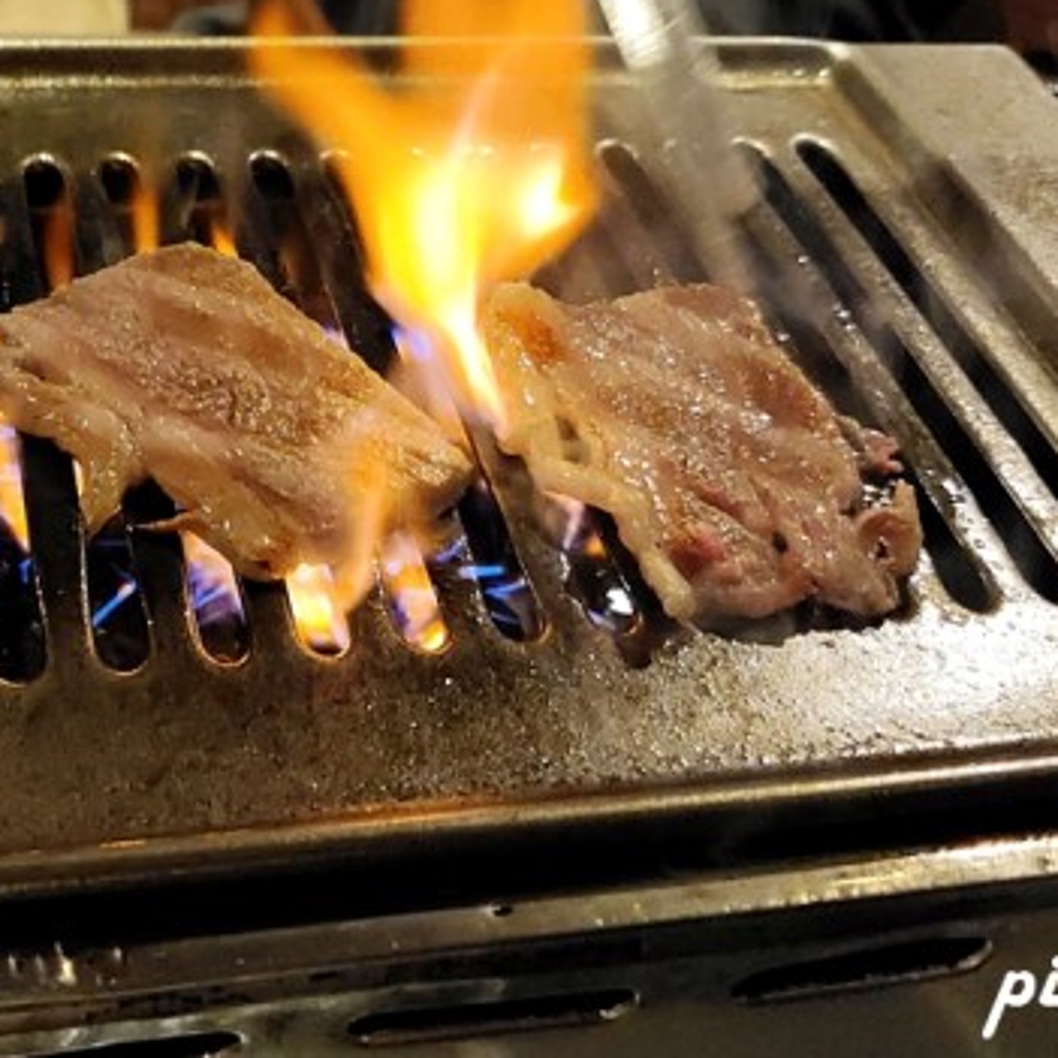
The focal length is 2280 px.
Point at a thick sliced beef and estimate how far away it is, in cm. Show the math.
Location: (218, 408)
Endpoints: (1, 324), (447, 504)
Apparent span = √((447 − 1)² + (504 − 324)²) = 481 px
Real span ≈ 8.8 cm
Depth = focal length × real span / apparent span = 2280 × 8.8 / 481 = 41.7 cm
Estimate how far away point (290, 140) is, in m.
0.492
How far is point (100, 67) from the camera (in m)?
0.497
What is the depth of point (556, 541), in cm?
41.1
